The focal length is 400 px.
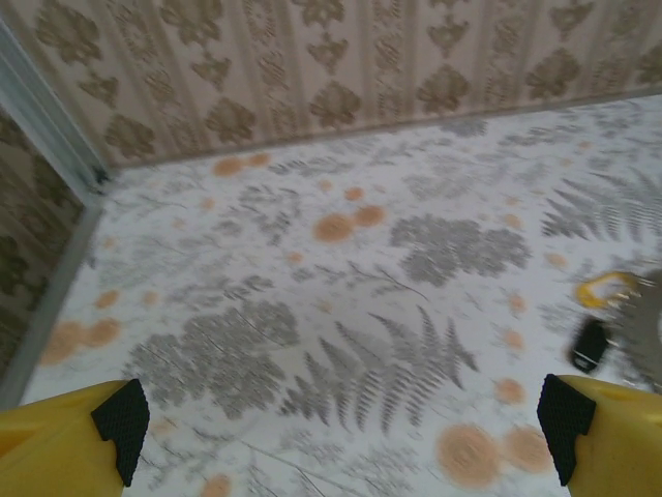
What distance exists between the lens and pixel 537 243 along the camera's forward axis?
0.378 m

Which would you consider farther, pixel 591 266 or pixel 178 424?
pixel 591 266

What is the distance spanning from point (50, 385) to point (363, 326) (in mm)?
276

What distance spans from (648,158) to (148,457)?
0.557 metres

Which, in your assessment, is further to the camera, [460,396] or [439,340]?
[439,340]

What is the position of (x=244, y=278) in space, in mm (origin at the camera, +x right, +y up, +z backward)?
(-88, -28, -396)

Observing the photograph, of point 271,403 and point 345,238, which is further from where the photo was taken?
point 345,238

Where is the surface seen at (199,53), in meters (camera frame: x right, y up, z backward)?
(-0.159, 0.230, -0.471)

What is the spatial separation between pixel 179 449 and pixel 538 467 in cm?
25.3

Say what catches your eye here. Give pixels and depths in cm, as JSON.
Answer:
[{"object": "yellow clip", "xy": [605, 289], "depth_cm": 33.9}, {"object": "dark charm", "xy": [590, 345], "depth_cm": 31.0}]

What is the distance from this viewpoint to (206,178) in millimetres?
504

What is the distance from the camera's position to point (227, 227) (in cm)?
44.4

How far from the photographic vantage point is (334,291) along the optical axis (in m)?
0.373

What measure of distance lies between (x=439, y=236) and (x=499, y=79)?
262mm

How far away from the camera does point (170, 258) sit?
16.72 inches

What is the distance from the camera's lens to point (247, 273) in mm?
398

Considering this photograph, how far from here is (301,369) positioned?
1.076ft

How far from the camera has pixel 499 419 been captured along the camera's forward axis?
11.22 inches
